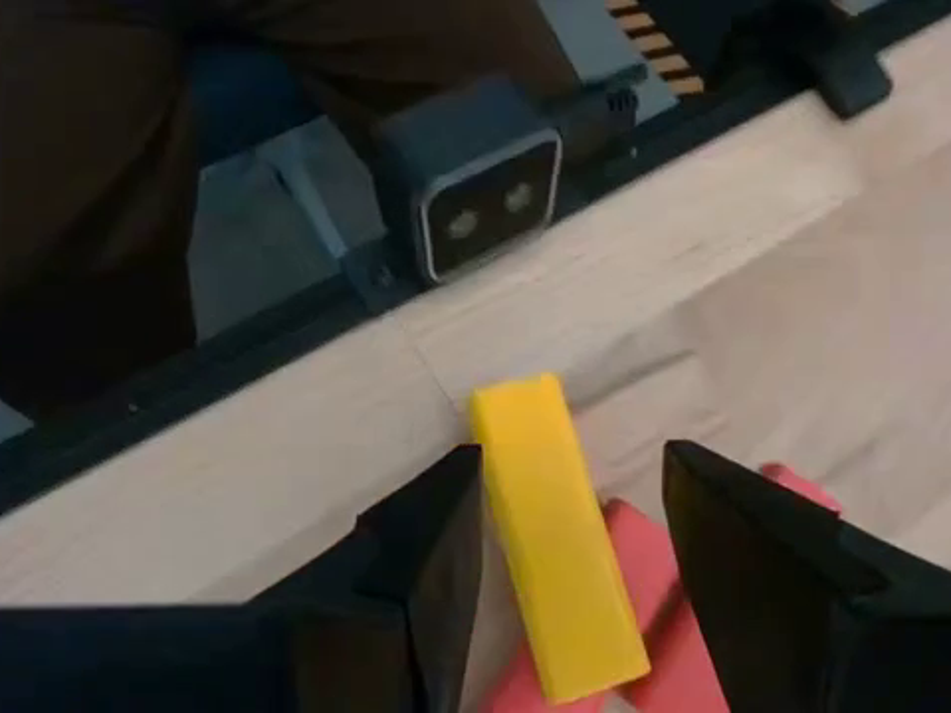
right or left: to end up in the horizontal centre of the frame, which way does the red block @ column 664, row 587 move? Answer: left
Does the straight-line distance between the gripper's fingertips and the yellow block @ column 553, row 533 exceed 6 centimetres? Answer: no
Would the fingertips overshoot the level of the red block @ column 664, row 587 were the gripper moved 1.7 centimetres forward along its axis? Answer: no
